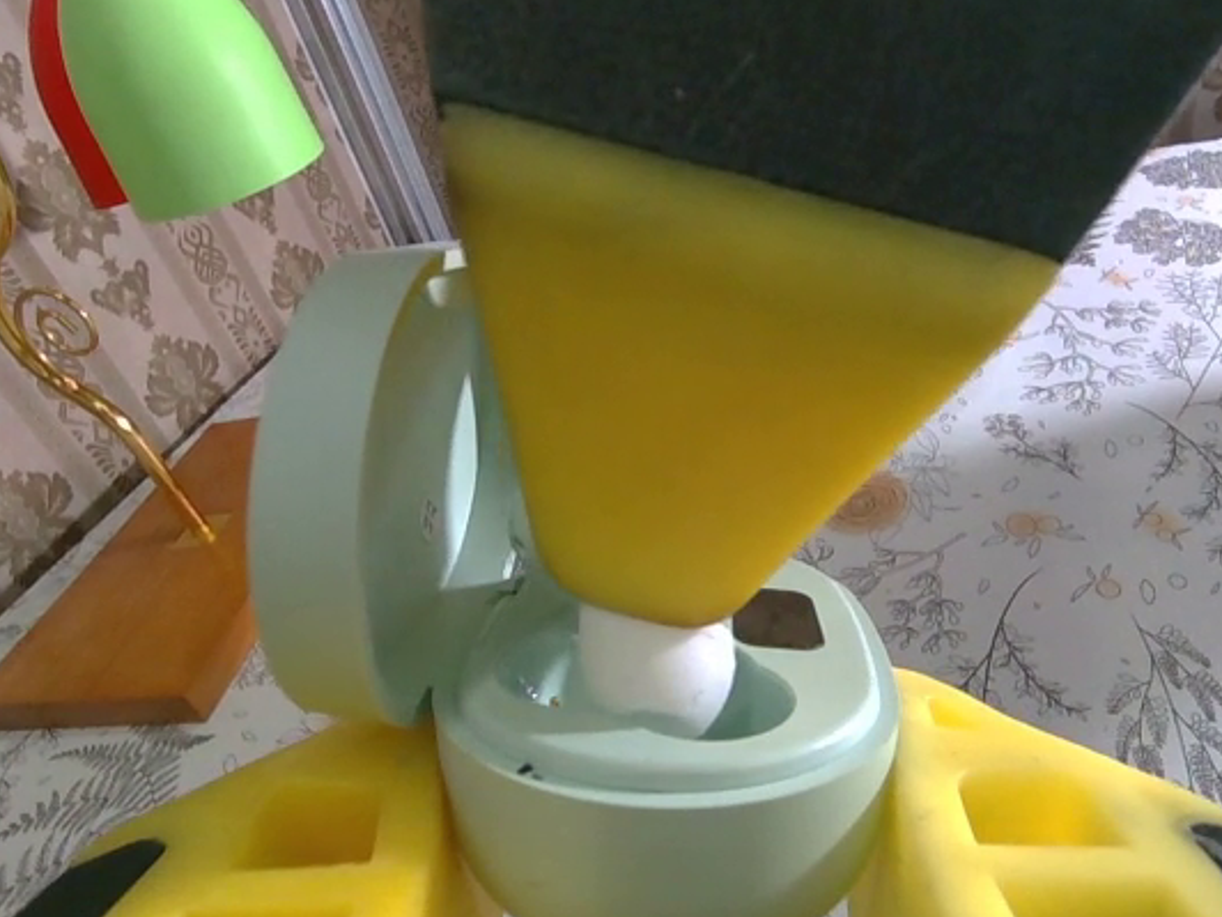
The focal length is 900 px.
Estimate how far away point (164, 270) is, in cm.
60.6
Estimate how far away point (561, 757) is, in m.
0.062
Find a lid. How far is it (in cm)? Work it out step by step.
Position in the image: (382, 559)
Opposite edges: (384, 251), (384, 720)
Apparent size = 720 - 251 = 469 px
Actual size ≈ 3.5 cm
Distance from the camera = focal length × actual size / apparent size = 900 × 3.5 / 469 = 6.7 cm
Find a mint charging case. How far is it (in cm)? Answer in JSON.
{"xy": [628, 840], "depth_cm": 6.0}
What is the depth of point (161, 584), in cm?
43.2
